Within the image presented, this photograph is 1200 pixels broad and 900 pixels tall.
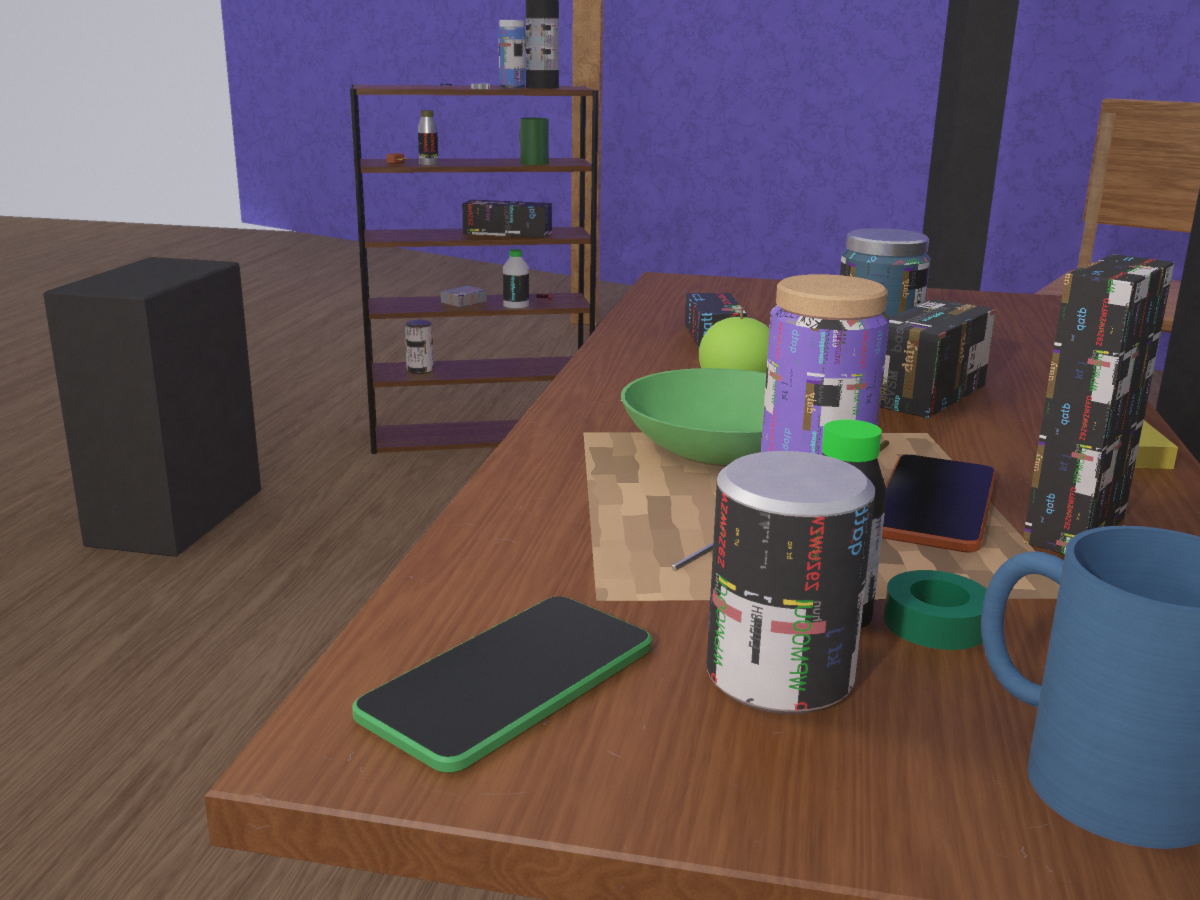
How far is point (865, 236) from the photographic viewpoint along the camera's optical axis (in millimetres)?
1048

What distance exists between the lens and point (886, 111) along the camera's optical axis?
12.539 feet

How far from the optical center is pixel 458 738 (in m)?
0.507

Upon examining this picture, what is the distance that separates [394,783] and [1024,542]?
1.448 ft

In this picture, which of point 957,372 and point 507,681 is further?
point 957,372

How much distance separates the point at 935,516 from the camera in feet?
2.449

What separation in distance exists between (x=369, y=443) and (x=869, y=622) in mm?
2325

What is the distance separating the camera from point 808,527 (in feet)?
1.656

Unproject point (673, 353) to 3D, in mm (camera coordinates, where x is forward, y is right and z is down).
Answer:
(1140, 74, -97)

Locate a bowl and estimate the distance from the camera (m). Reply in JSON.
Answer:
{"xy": [700, 409], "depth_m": 0.931}

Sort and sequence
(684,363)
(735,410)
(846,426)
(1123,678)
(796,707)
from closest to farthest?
(1123,678)
(796,707)
(846,426)
(735,410)
(684,363)

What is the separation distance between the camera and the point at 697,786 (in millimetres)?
491

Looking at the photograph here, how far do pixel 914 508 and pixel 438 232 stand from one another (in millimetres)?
2131

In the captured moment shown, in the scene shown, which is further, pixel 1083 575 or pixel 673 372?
pixel 673 372

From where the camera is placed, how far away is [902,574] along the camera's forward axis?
2.108ft

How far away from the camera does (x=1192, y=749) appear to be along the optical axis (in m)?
0.441

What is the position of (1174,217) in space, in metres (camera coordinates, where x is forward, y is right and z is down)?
(2.555, 1.295, -0.524)

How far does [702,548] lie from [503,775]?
249 millimetres

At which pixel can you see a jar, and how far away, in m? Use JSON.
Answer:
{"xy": [823, 358], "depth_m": 0.709}
